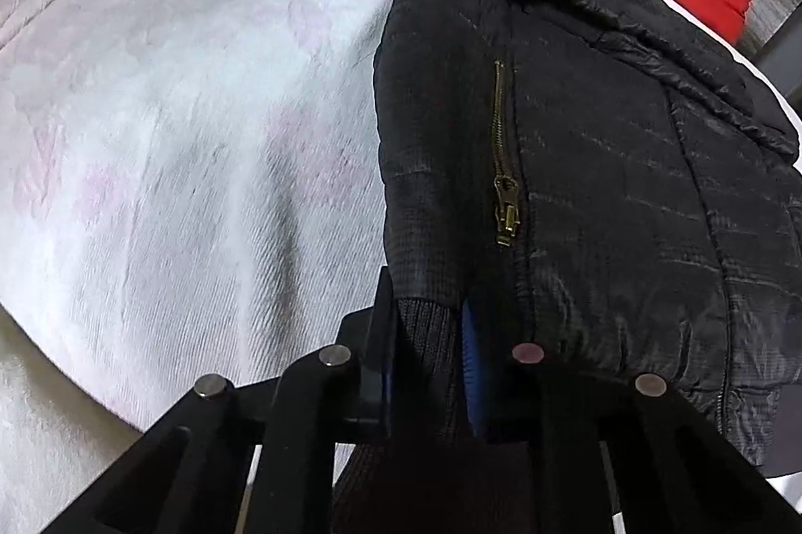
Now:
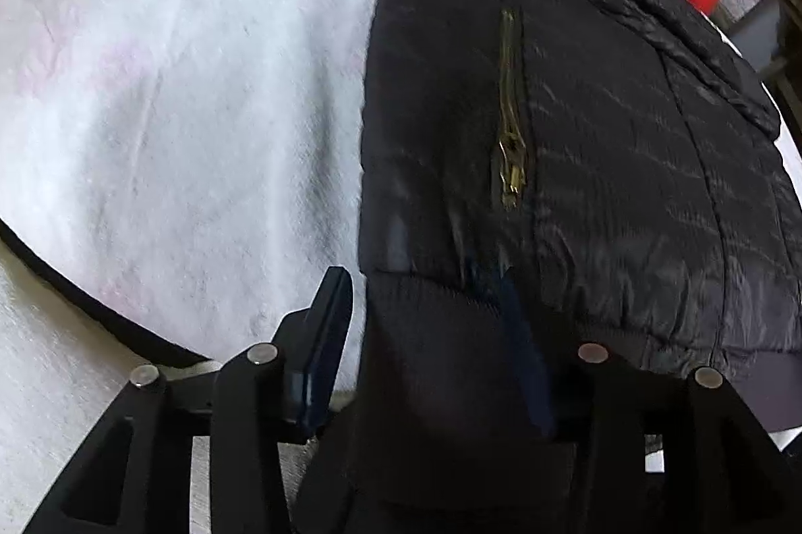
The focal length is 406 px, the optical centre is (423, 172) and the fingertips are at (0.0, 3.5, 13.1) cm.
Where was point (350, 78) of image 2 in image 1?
[316, 209]
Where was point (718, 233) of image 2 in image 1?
[720, 271]
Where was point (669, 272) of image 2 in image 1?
[666, 315]
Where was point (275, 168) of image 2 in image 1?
[241, 307]
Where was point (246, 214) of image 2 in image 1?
[218, 350]
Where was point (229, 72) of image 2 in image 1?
[199, 204]
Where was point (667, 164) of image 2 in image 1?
[661, 207]
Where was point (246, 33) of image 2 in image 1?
[215, 159]
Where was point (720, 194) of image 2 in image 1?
[723, 231]
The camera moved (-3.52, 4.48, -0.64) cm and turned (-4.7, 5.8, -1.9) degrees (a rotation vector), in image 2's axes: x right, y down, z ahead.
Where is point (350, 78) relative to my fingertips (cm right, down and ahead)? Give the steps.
Same point in image 1: (316, 209)
Lens distortion: small
Without the rotation = (316, 209) rotated by (4.7, -5.8, 1.9) degrees = (271, 172)
Disparity in y = 172 - 78 = 94 px
Pixels from centre = 172 - 172 = 0 px
Depth = (focal length * move down - pixels from centre * move ahead) / disparity = (406 * 4.48 - 0 * (-0.64)) / 94 = (1818.88 - 0) / 94 = 1818.88 / 94 = 19.3 cm
Right of the camera: about -3.6 cm
Down from the camera: about -4.7 cm
Offset = (right, down, depth) - fingertips = (-3.6, -4.7, 19.3) - (0.0, 3.5, 13.1) = (-3.6, -8.2, 6.2) cm
Is that point where the fingertips would close? no
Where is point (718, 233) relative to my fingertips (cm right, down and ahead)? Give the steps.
Same point in image 1: (720, 271)
Lens distortion: too large to triangulate
Depth: about 21.6 cm
Right of the camera: about 19.7 cm
Down from the camera: about 4.0 cm
Offset = (right, down, depth) - fingertips = (19.7, 4.0, 21.6) - (0.0, 3.5, 13.1) = (19.7, 0.5, 8.5) cm
Is that point where the fingertips would close? no
